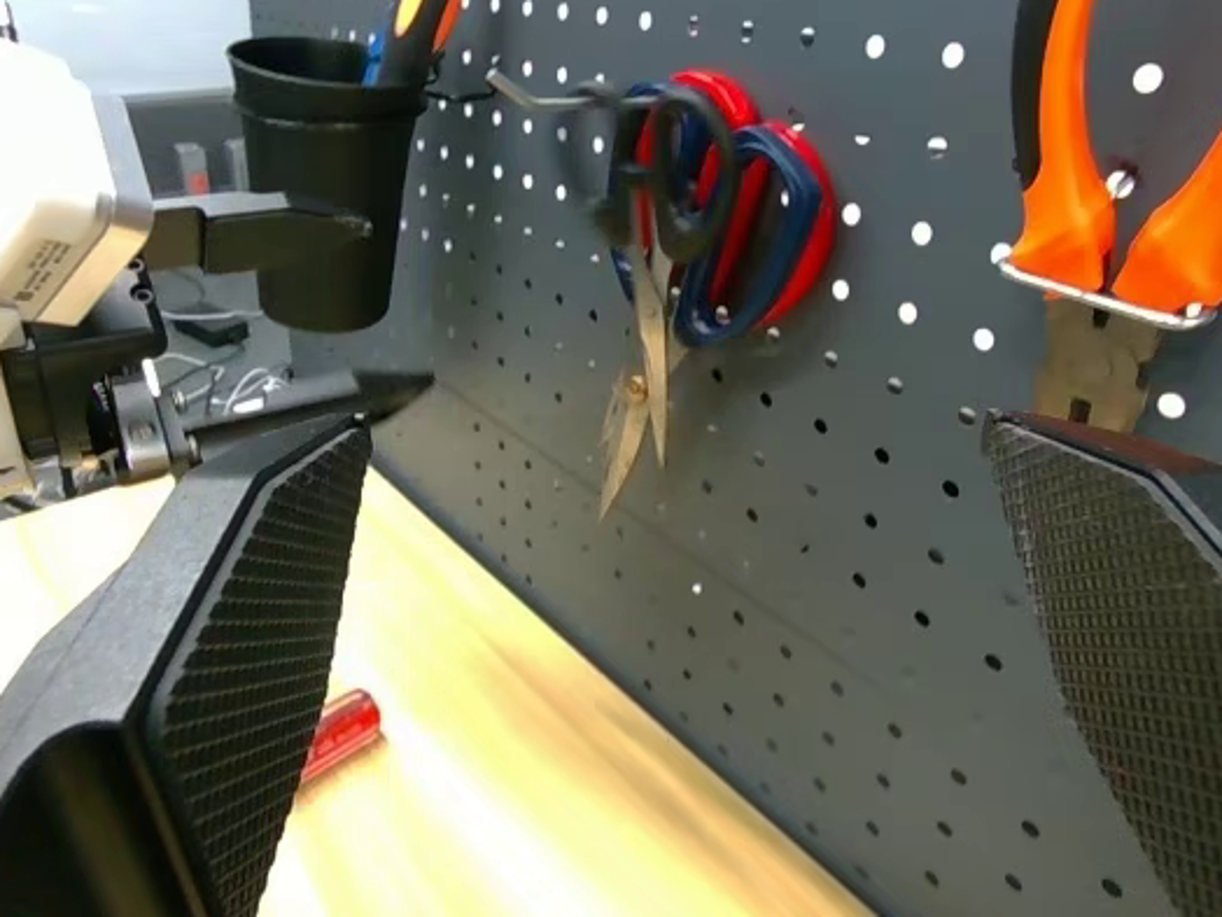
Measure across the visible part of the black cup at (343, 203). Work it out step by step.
Physical size ≈ 12.8 cm
Endpoints: (321, 41), (360, 328)
Size in pixels = √((360 - 321)² + (328 - 41)²) = 290 px
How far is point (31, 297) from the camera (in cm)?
19.8
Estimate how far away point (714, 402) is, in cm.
33.9
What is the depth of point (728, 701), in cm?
37.6
